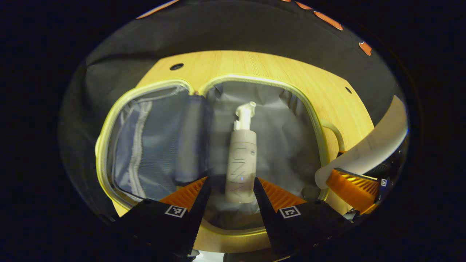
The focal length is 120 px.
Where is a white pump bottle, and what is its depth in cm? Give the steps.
Position in the image: (243, 146)
Edge pixels: (229, 151), (256, 152)
Size in pixels = sqrt((256 - 229)**2 + (152 - 151)**2) = 27 px
Physical size ~ 4.1 cm
Distance = focal length * physical size / size in pixels = 120 * 4.1 / 27 = 18.2 cm
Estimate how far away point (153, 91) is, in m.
0.220
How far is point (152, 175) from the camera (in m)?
0.160
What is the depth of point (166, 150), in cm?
17.7
